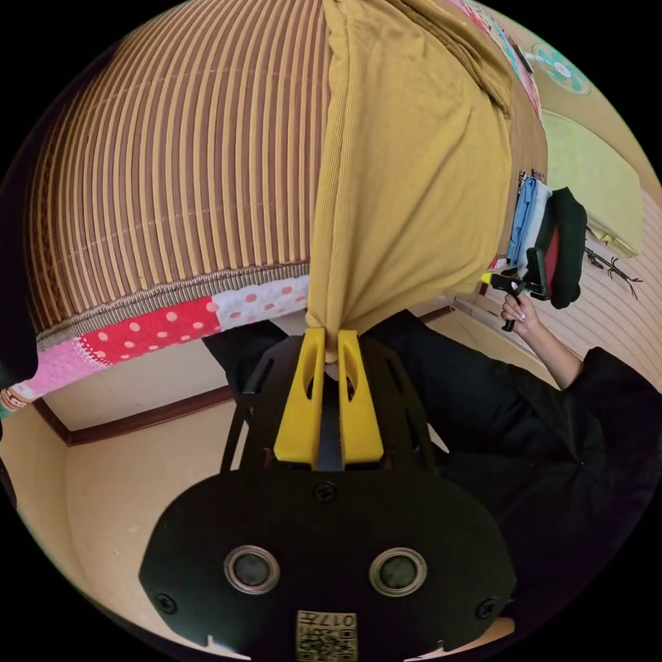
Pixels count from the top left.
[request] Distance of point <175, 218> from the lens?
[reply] Roughly 12 centimetres.
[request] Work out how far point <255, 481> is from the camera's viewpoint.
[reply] Roughly 5 centimetres.
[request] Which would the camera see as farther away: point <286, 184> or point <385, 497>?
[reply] Point <286, 184>.
